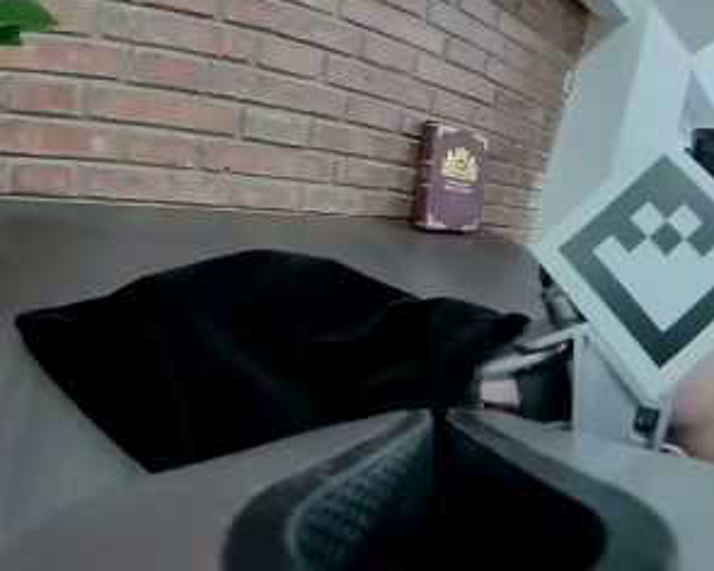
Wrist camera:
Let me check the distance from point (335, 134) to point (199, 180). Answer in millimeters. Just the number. 249
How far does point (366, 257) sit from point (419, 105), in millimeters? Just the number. 368
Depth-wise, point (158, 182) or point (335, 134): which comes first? point (158, 182)
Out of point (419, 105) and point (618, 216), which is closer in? point (618, 216)
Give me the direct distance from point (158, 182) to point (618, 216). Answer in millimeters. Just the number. 622
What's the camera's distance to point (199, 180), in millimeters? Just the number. 576
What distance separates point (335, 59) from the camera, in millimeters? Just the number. 567
